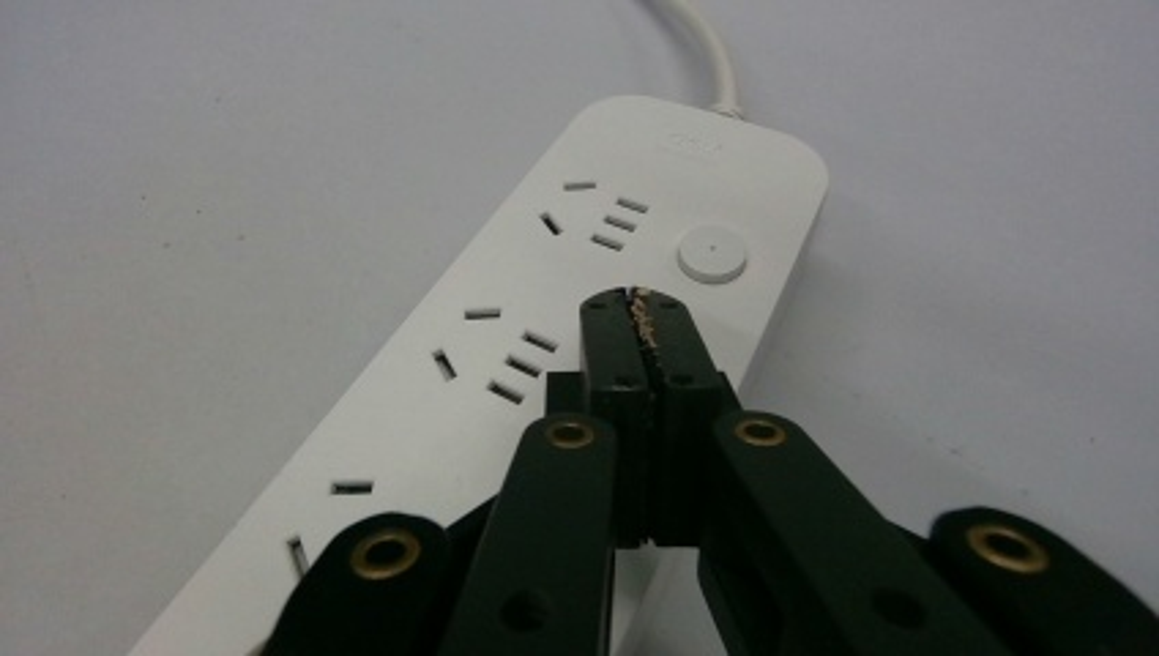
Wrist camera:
<question>Measure the width of the round button near (714, 255) from the image. I need it in millimetres. Answer in a sentence.</question>
<answer>The round button near (714, 255) has a width of 14 mm.</answer>
<question>Checking: how far is the round button near (714, 255) from my camera right now in millimetres? Answer in a sentence.</question>
<answer>The camera is separated from the round button near (714, 255) by 127 mm.</answer>
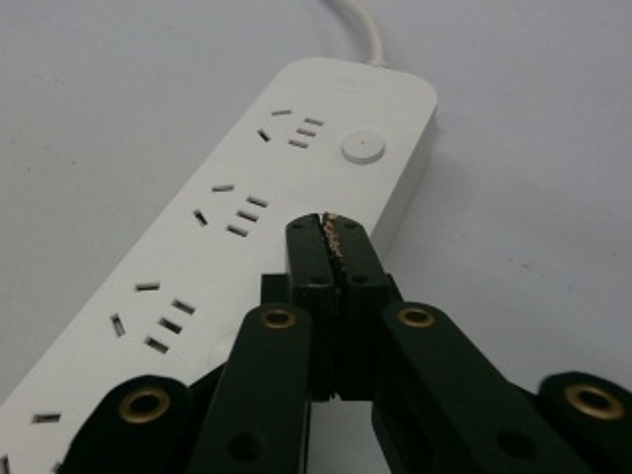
<question>Checking: how far is the power strip near (322, 151) from my camera right now in millimetres? Answer in a sentence.</question>
<answer>The camera is separated from the power strip near (322, 151) by 152 mm.</answer>
